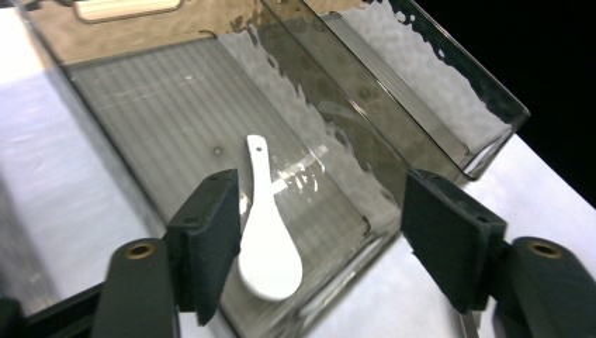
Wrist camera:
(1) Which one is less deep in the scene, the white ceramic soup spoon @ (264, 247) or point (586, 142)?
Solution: the white ceramic soup spoon @ (264, 247)
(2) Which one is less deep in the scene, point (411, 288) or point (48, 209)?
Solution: point (48, 209)
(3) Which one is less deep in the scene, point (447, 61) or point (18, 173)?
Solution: point (18, 173)
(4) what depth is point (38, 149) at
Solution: ~20.5 centimetres
